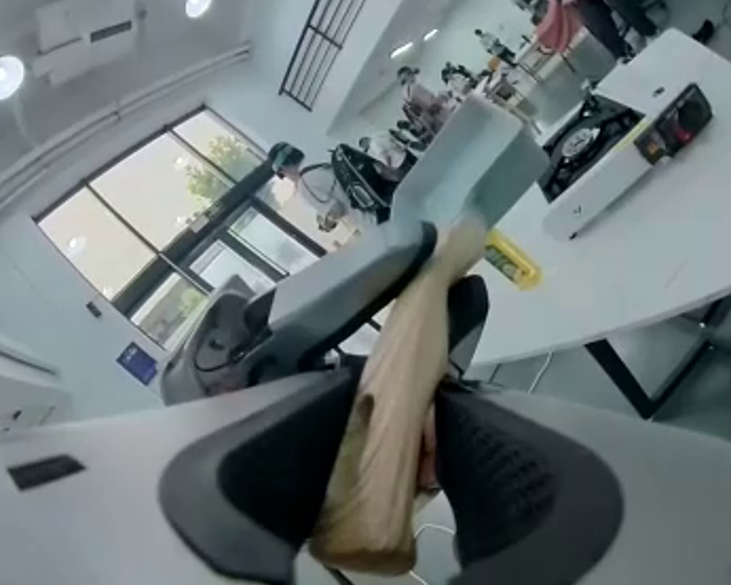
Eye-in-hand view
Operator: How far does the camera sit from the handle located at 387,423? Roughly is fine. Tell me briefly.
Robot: Close to 10 centimetres.
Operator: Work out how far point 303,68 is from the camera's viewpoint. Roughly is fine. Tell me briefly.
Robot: About 470 centimetres.
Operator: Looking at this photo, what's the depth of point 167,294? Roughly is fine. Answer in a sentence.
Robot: Point 167,294 sits about 388 centimetres away.
